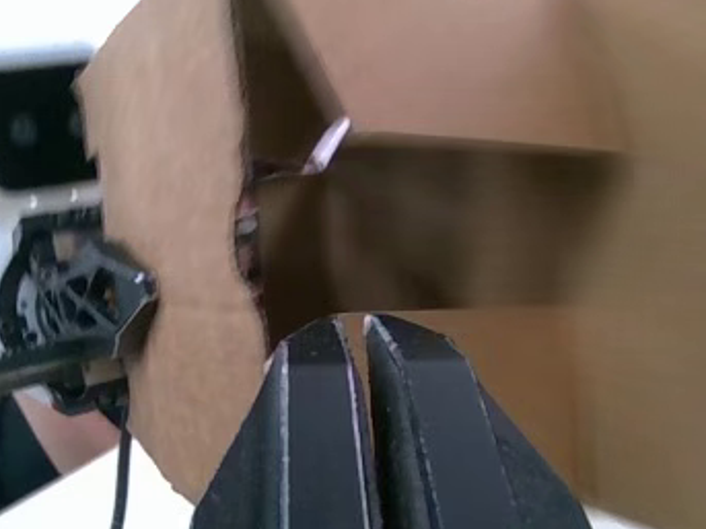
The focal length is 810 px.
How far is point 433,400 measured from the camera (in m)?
0.073

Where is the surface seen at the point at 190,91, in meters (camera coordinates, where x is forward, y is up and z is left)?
(0.123, 0.026, 0.025)

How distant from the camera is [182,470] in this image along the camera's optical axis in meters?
0.163

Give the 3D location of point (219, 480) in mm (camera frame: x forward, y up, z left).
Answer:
(68, -19, 12)

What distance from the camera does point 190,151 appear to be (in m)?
0.127

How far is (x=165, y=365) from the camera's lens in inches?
6.53

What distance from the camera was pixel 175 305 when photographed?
0.490 feet

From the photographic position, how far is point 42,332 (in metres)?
0.229

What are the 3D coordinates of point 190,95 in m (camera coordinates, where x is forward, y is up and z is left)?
(0.123, 0.026, 0.025)

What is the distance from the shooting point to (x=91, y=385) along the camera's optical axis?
22.1cm

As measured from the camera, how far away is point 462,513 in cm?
6.2

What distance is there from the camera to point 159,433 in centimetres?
17.9
